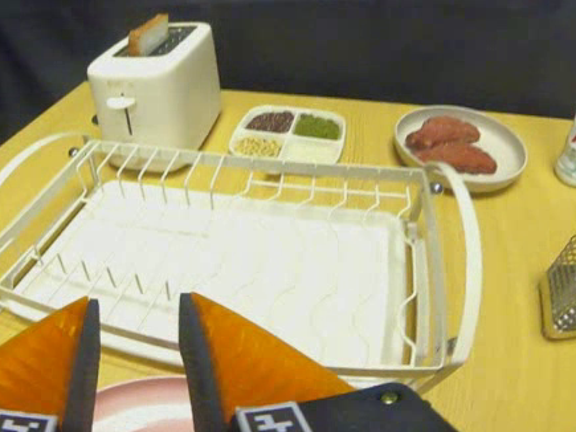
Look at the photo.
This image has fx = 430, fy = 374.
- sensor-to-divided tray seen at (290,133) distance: 624 millimetres
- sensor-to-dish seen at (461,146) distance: 590 millimetres
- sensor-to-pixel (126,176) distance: 521 millimetres
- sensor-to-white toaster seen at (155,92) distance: 460 millimetres
